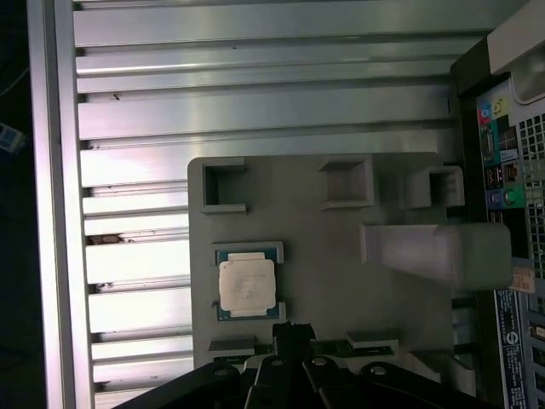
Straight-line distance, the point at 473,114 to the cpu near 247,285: 23.4 centimeters.
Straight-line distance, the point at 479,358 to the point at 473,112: 20.9 centimeters.
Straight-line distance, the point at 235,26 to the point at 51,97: 16.6 centimeters.
